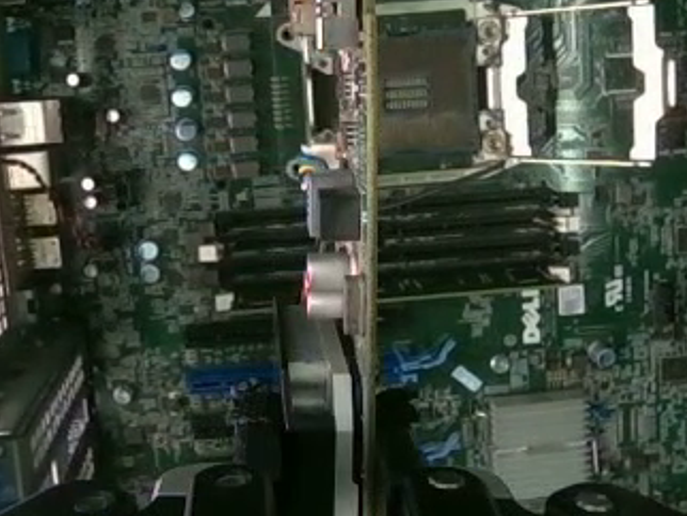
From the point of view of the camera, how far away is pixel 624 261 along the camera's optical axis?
376mm

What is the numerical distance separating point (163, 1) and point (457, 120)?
0.131 meters

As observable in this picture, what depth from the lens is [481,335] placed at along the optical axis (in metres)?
0.377

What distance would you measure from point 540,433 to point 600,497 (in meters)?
0.286

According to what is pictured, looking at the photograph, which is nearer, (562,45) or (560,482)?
(562,45)

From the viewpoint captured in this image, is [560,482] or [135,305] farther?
[560,482]

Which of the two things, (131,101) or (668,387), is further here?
(668,387)

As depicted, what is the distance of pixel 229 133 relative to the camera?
0.343 m

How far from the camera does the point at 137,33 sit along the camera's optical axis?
1.086 ft

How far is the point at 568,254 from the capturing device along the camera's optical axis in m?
0.364

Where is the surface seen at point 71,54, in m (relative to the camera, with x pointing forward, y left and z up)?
(0.330, 0.111, 0.083)

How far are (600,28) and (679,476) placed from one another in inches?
8.08

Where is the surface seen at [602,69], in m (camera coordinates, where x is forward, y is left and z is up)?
(0.354, -0.108, 0.080)

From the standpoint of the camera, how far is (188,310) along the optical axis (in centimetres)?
36.0

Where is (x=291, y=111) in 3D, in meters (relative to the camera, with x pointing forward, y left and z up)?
(0.344, 0.022, 0.061)

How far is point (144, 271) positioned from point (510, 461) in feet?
0.595

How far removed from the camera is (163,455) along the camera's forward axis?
37.5 centimetres

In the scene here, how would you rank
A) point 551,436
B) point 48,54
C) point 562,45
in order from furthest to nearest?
point 551,436 → point 562,45 → point 48,54

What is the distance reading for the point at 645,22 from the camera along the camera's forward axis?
0.305 meters

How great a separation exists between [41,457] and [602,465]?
0.806 feet

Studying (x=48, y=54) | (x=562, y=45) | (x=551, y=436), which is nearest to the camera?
(x=48, y=54)

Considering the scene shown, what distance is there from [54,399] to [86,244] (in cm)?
6.8

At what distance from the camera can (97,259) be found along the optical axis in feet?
1.140
